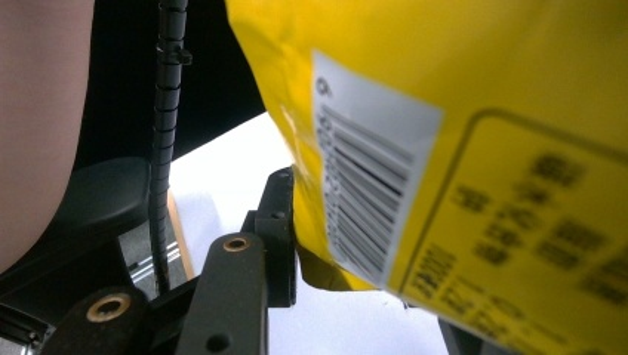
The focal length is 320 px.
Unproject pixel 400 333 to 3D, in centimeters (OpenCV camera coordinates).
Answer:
(5.0, 8.9, 18.3)

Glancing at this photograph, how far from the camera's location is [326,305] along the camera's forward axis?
0.207 metres

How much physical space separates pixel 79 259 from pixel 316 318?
194 millimetres

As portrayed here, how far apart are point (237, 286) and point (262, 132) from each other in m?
0.320

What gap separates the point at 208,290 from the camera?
0.203ft

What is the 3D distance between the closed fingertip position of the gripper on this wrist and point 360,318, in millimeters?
116

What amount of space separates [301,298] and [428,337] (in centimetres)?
8.2

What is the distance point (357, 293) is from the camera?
207mm

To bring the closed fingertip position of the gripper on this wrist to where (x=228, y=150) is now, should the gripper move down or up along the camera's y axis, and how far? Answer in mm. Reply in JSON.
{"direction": "up", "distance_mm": 37}

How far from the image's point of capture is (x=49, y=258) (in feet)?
0.711

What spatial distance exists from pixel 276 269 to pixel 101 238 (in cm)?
19.8

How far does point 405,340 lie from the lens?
17.9cm

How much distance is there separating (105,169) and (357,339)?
23.8 cm

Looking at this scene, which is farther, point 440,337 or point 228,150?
point 228,150

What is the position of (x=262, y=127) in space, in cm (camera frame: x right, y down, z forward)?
(-5.9, -5.8, 37.9)

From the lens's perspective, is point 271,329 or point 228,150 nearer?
point 271,329

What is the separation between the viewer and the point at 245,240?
79mm

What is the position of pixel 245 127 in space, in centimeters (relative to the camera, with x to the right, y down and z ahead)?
(-8.3, -6.0, 39.0)

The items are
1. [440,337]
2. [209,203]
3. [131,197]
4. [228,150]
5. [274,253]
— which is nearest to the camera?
[274,253]

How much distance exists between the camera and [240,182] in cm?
32.0

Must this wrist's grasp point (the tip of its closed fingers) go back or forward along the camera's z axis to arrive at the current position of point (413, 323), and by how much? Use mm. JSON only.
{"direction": "forward", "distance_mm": 72}

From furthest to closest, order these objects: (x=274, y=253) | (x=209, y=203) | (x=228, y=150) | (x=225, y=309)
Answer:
(x=228, y=150) → (x=209, y=203) → (x=274, y=253) → (x=225, y=309)

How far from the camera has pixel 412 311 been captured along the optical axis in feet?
0.622

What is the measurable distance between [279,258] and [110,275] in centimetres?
27.1

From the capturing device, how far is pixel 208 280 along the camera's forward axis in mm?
65

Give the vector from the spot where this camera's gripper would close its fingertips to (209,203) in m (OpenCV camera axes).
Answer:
(-0.109, 0.019, 0.199)
